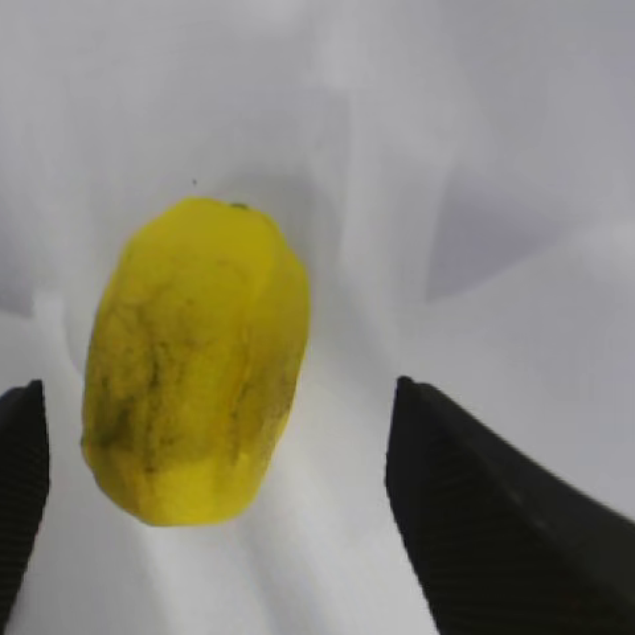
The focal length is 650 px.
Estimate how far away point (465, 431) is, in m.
0.097
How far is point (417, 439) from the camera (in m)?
0.106
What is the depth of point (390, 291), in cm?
15.4
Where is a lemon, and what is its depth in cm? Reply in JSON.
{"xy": [195, 361], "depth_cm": 11.4}
